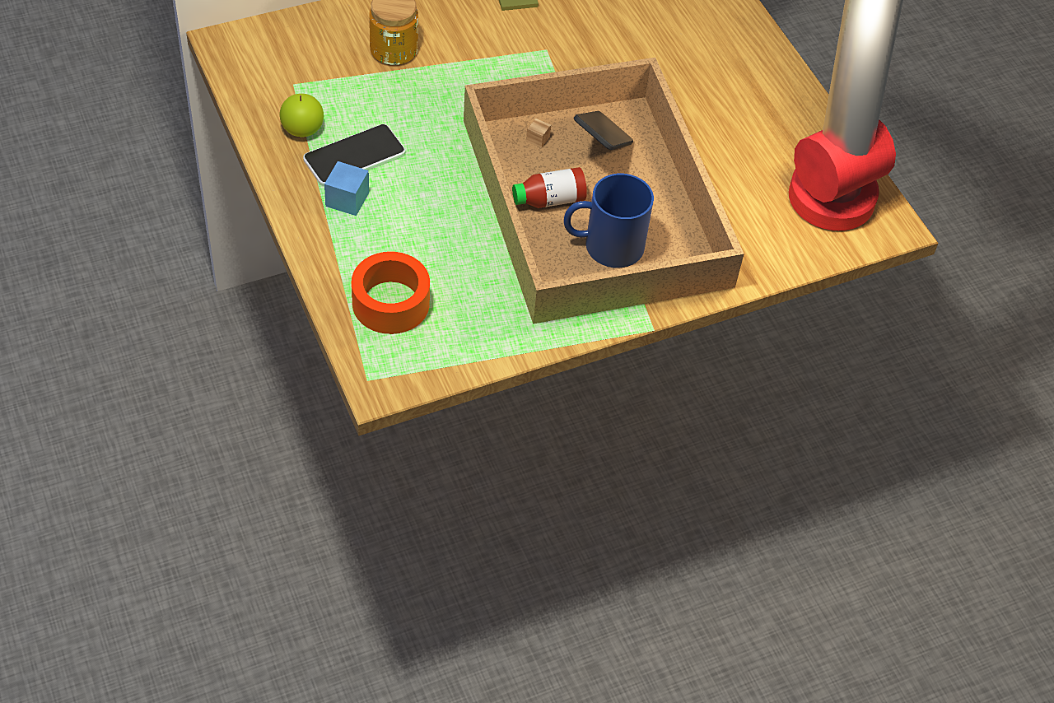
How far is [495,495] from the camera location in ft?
9.348

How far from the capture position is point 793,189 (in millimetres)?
2399

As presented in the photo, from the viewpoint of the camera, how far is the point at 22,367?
294.8 centimetres

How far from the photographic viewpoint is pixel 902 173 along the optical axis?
132.91 inches

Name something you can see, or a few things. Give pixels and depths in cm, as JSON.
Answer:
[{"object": "mug", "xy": [611, 230], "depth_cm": 226.1}, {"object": "bottle", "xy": [552, 188], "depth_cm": 234.6}]

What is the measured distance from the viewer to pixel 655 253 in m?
2.343

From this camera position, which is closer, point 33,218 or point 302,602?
point 302,602

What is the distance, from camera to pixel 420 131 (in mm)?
2462

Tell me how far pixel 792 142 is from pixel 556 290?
52.5 cm

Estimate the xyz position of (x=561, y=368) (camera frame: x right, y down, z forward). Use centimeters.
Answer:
(4.8, 2.3, 223.9)

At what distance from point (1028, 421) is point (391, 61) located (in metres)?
1.372

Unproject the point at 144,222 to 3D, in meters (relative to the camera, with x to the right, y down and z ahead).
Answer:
(-0.746, -0.251, 3.169)

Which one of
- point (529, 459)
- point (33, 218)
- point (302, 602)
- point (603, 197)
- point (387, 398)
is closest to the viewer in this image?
point (387, 398)

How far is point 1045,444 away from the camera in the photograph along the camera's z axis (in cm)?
298.9

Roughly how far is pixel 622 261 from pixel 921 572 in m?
0.900

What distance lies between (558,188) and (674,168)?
0.205m

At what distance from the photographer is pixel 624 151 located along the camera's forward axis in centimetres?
246.0

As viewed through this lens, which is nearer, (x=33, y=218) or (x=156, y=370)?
(x=156, y=370)
